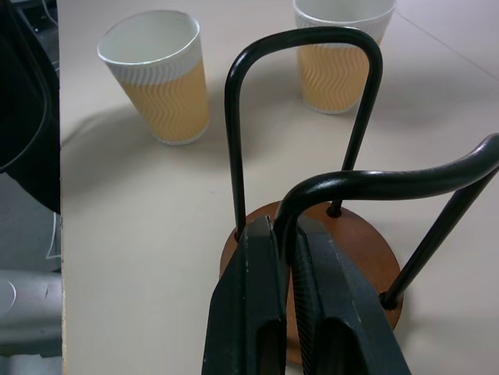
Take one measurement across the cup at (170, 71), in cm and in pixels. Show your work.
Real size ≈ 6.4 cm
Opposite edges: (131, 99), (201, 50)
Size in pixels = √((201 − 131)² + (99 − 50)²) = 85 px
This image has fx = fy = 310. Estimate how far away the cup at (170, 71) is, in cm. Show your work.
Depth = focal length × real size / size in pixels = 310 × 6.4 / 85 = 23.3 cm
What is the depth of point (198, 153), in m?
0.270
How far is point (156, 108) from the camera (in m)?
0.239
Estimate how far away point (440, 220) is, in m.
0.106
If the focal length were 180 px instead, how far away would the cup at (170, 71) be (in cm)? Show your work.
Depth = focal length × real size / size in pixels = 180 × 6.4 / 85 = 13.6 cm
